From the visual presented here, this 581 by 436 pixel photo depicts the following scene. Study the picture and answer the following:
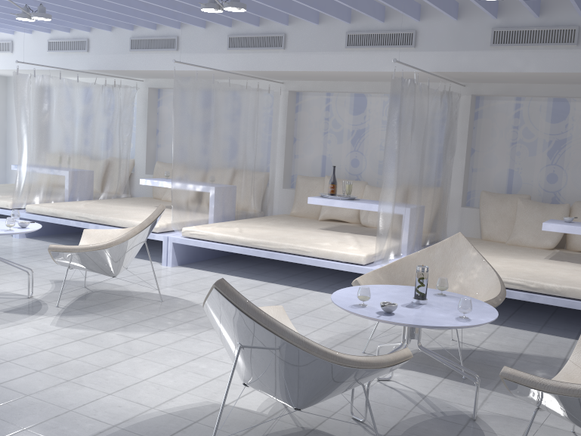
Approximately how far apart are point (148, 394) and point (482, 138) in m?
5.00

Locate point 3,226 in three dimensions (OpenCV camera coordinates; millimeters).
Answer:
(-2145, 62, 5009)

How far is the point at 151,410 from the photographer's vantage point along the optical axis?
10.4 ft

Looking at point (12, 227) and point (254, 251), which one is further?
point (254, 251)

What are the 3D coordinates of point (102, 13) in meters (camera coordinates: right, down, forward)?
(-1.95, -2.12, 6.97)

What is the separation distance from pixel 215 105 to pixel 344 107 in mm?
1713

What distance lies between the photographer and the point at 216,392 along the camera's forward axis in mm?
3437

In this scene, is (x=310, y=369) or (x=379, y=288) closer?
(x=310, y=369)

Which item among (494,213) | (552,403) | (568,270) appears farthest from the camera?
(494,213)

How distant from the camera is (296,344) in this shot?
252cm

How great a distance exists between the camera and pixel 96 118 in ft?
27.8

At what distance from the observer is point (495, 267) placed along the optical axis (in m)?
5.28

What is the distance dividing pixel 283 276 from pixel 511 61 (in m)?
2.82

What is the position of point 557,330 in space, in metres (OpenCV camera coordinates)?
(2.01, 0.85, 5.06)

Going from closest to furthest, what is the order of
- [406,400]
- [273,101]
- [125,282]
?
[406,400] < [125,282] < [273,101]

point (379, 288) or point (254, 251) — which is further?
point (254, 251)

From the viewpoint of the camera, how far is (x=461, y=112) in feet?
23.1

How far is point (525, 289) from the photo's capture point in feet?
16.1

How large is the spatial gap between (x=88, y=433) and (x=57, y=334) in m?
1.48

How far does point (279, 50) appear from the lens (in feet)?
22.7

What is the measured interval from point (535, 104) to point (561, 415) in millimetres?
4890

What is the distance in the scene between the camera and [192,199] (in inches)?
266

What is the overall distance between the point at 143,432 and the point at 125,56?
5.93 metres
